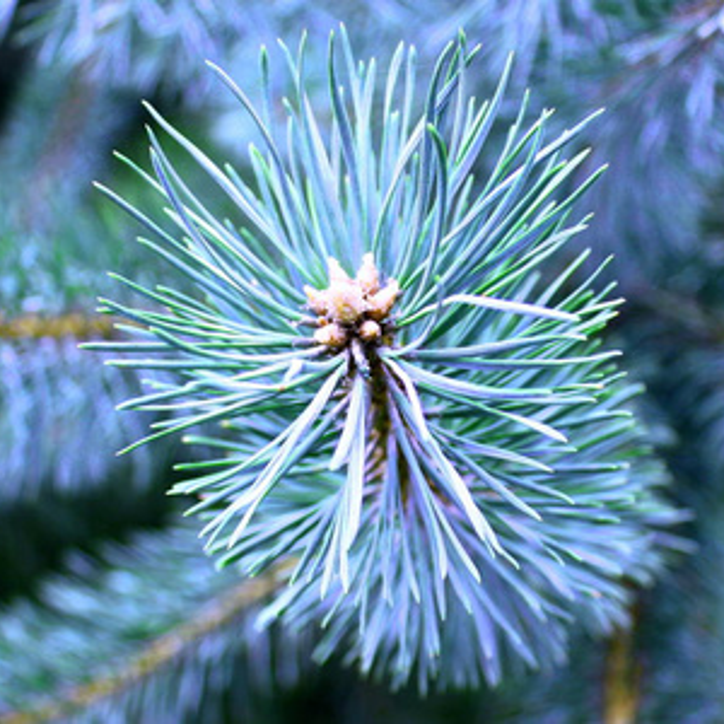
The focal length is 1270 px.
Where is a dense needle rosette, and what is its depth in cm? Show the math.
Location: (401, 372)
Edge pixels: (266, 63), (527, 662)
Apparent size = sqrt((527 - 266)^2 + (662 - 63)^2) = 653 px
Physical size: about 12.5 cm
Depth = focal length * physical size / apparent size = 1270 * 12.5 / 653 = 24.3 cm
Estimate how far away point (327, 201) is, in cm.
24.6
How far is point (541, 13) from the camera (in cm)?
31.6
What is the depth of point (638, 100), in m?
0.319
